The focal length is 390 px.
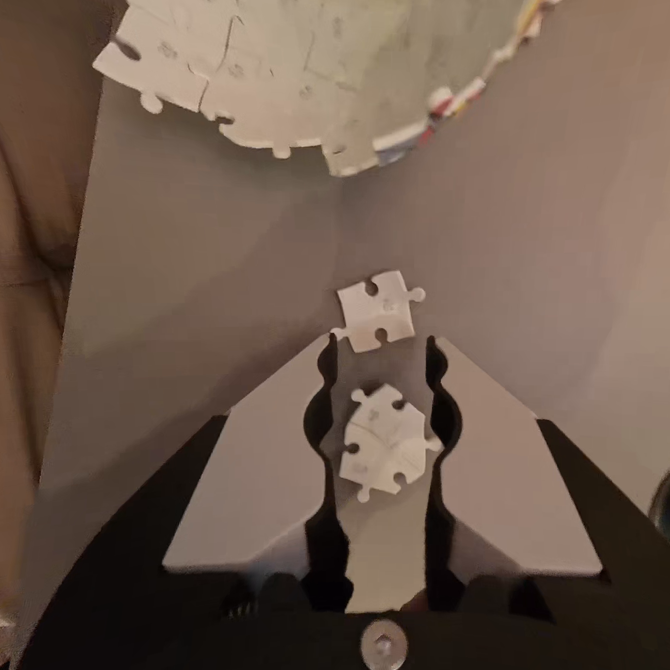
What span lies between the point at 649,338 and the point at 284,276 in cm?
15.6

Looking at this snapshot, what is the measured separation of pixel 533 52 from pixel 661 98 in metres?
0.052

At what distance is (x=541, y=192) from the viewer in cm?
15.1

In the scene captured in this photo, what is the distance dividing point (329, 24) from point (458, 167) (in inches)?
2.45

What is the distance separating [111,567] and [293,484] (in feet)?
0.101

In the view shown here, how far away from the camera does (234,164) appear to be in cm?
16.2

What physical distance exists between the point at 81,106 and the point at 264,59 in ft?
0.363

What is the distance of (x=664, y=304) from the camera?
15.0 centimetres

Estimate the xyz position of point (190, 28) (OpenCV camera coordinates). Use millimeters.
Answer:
(-43, -93, 141)

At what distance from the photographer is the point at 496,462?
2.96 inches

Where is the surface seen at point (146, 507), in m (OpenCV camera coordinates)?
(-0.034, 0.032, 0.073)

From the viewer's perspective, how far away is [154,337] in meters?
0.174

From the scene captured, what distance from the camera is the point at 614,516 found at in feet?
0.201

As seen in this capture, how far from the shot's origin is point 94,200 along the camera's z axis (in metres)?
0.169

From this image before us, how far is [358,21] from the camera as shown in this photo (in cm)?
14.1

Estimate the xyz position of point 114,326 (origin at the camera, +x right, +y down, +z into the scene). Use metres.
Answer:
(-0.088, -0.001, 0.174)

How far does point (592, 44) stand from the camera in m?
0.144
